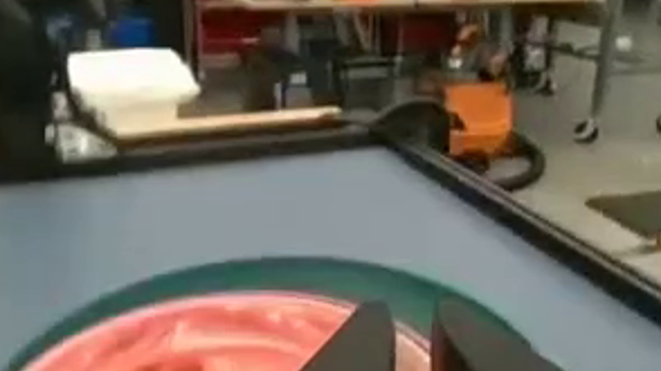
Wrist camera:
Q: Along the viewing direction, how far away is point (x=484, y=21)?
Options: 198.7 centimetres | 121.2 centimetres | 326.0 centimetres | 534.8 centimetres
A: 326.0 centimetres
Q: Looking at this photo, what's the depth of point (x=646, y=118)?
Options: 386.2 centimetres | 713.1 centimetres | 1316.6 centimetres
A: 386.2 centimetres
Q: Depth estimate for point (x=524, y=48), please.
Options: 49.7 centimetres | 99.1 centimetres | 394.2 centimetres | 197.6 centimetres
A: 394.2 centimetres
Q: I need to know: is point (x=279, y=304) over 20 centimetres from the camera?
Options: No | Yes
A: Yes
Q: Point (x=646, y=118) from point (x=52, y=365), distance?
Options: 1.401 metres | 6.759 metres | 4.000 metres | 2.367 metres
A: 4.000 metres
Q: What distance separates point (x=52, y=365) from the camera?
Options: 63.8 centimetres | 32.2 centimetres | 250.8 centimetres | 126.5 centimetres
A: 32.2 centimetres
